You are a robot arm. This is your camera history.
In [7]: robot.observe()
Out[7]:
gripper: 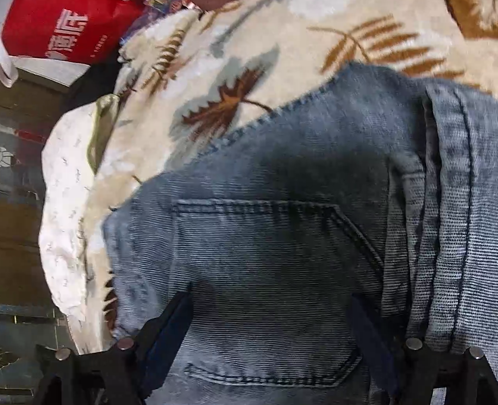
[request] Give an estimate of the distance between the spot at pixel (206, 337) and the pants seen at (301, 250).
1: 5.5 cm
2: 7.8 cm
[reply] 2
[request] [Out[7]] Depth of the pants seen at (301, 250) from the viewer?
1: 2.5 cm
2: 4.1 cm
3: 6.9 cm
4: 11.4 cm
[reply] 4
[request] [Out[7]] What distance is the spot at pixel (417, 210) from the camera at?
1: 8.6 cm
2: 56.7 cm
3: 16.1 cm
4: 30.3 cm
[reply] 1
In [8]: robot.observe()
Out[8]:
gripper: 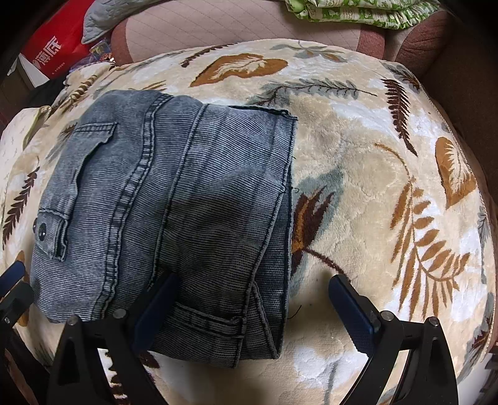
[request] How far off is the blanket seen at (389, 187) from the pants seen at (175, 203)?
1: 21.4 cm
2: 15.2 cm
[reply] 2
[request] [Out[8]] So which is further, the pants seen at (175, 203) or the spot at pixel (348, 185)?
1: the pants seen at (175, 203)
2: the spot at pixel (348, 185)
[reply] 2
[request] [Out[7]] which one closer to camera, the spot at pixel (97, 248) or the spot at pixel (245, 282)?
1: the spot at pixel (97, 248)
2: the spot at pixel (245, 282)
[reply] 2
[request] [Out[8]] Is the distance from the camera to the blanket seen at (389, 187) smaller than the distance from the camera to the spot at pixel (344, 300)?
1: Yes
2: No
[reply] 2
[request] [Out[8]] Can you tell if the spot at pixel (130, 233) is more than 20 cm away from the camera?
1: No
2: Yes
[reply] 1
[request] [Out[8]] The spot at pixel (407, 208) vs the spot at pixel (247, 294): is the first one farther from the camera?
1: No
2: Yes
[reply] 2
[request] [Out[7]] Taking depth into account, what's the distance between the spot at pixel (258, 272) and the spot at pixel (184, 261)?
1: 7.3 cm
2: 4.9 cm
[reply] 2
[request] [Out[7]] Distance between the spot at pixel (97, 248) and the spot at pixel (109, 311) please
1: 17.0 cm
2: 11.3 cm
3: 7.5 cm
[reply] 3
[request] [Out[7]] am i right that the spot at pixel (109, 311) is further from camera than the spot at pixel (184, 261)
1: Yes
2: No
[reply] 1
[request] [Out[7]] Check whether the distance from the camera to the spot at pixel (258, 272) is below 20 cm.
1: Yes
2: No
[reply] 1
